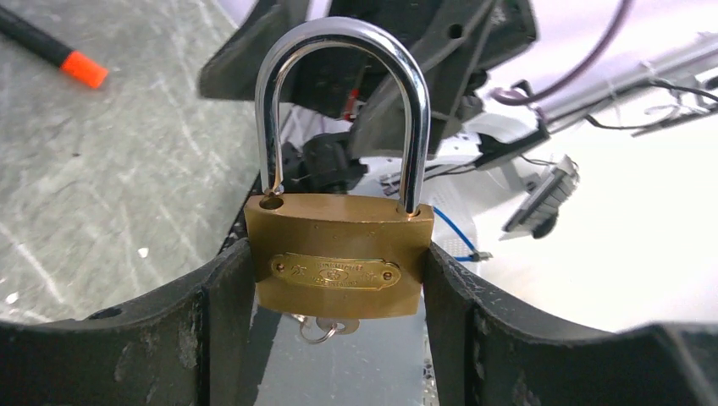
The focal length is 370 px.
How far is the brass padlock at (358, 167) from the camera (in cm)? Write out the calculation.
Physical size ≈ 5.5 cm
Edge pixels: (261, 167), (424, 167)
Size in pixels = 424 − 261 = 163 px
Depth = focal length × physical size ÷ size in pixels = 370 × 5.5 ÷ 163 = 12.5 cm
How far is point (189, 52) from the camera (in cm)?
51.7
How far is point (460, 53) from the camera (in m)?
0.189
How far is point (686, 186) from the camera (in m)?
1.051
